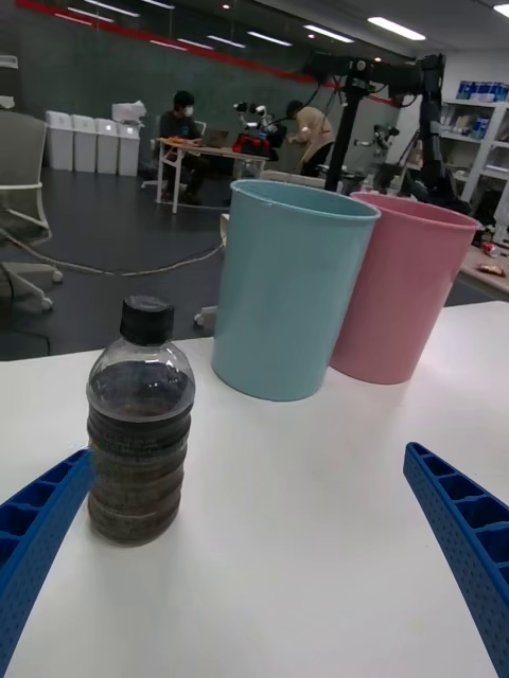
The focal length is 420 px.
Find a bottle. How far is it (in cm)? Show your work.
Position in the image: (140, 422)
Edges: (87, 420), (190, 420)
Size in pixels = 190 - 87 = 103 px
True size ≈ 6.5 cm
Depth = focal length * true size / size in pixels = 420 * 6.5 / 103 = 26.5 cm
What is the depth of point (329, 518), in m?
0.347
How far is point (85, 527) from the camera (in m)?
0.306
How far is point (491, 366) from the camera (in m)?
0.677
